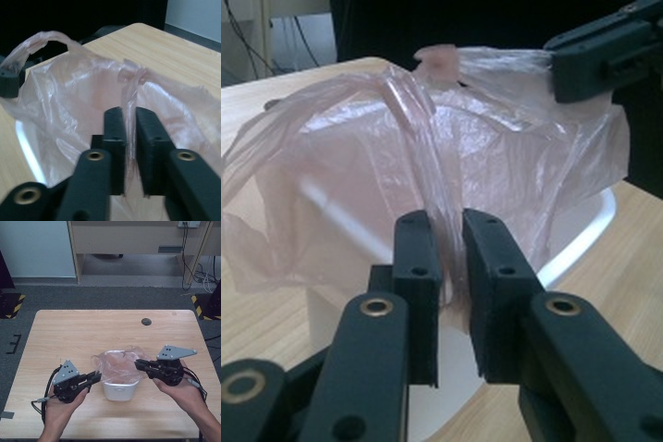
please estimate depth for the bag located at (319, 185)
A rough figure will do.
about 0.15m

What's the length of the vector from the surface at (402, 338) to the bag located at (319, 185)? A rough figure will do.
about 0.10m

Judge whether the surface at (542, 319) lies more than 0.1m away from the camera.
no

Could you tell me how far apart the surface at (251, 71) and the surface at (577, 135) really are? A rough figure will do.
about 1.73m

